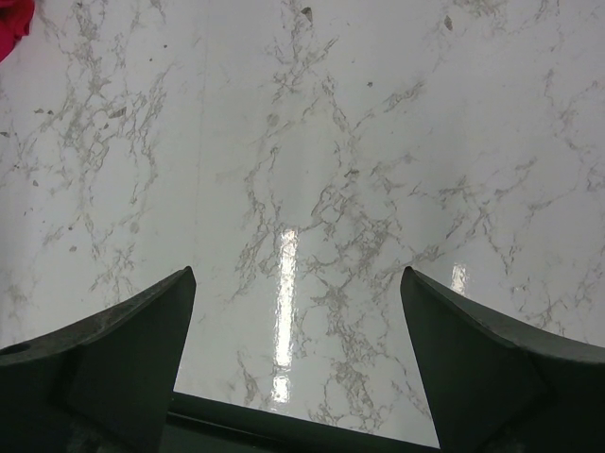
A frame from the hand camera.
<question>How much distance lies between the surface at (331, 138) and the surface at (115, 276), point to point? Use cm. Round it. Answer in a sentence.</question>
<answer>The actual distance between the surface at (331, 138) and the surface at (115, 276) is close to 28 centimeters.</answer>
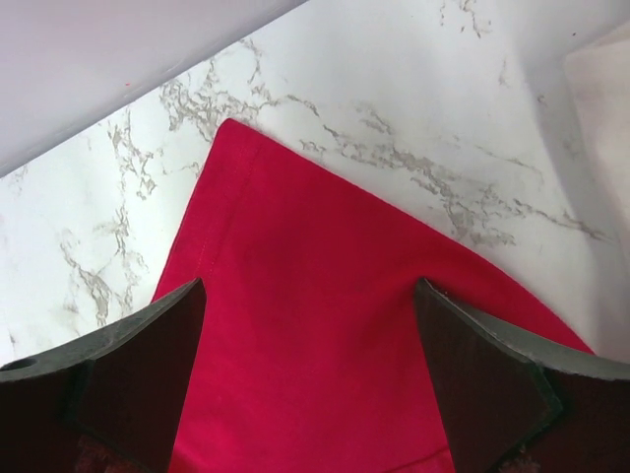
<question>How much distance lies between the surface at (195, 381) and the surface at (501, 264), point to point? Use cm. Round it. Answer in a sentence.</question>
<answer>The actual distance between the surface at (195, 381) and the surface at (501, 264) is close to 15 centimeters.</answer>
